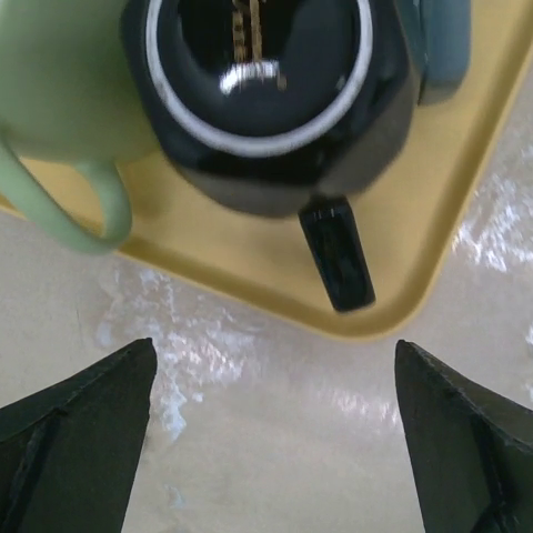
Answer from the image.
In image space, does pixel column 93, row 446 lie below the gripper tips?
Yes.
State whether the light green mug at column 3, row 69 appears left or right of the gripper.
Left.
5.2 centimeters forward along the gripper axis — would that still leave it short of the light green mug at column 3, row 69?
No.
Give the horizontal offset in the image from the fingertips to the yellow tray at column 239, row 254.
2 centimeters to the left.
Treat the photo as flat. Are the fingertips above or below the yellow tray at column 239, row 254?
Below.
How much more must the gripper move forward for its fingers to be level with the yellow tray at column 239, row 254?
7 centimeters.
